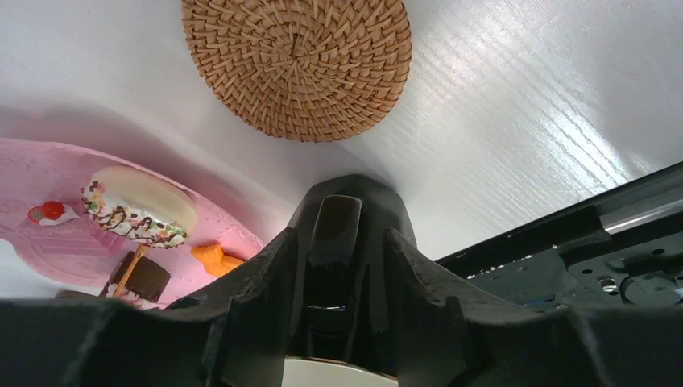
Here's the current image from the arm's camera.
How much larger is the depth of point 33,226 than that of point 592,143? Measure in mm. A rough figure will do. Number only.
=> 87
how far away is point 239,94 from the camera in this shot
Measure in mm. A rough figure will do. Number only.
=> 172
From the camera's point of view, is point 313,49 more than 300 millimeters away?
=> No.
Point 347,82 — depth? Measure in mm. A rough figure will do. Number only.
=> 157
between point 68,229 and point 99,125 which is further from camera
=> point 68,229
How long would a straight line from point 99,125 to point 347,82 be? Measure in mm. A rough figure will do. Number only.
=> 158
